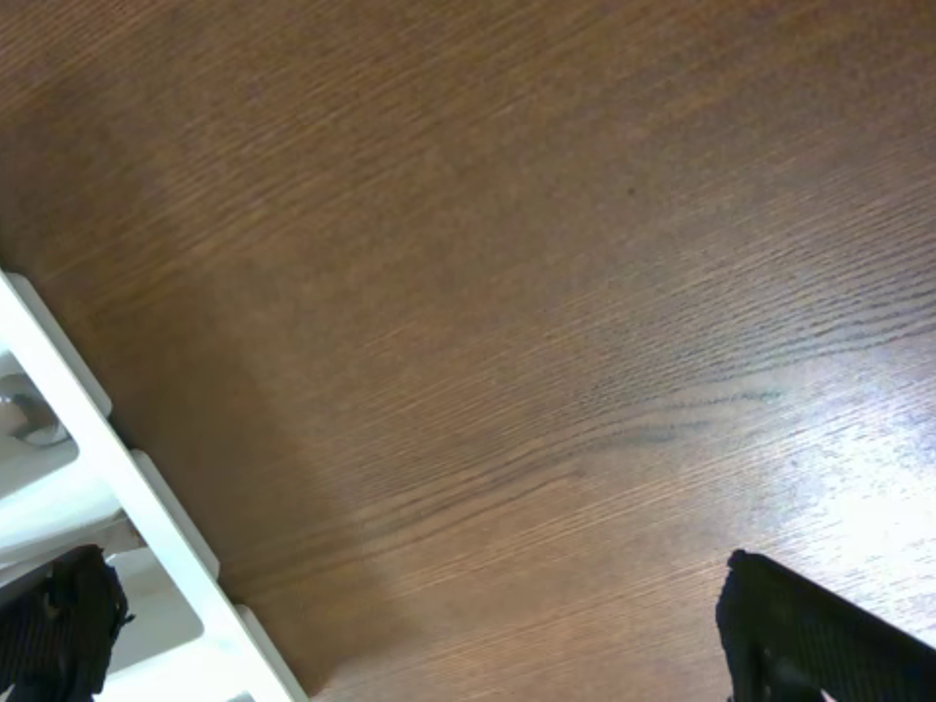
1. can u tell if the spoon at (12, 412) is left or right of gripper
left
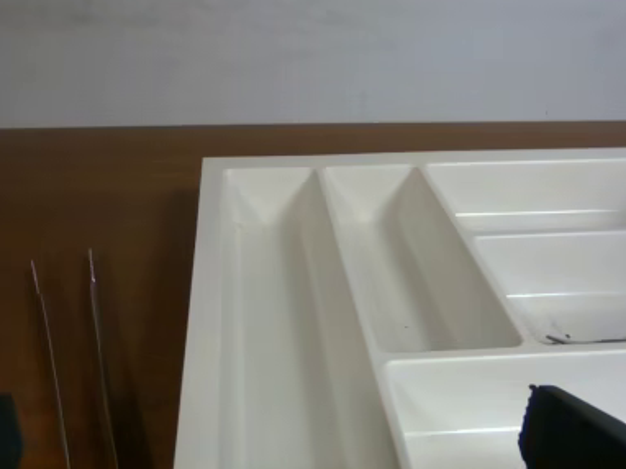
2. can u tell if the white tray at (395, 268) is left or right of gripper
right
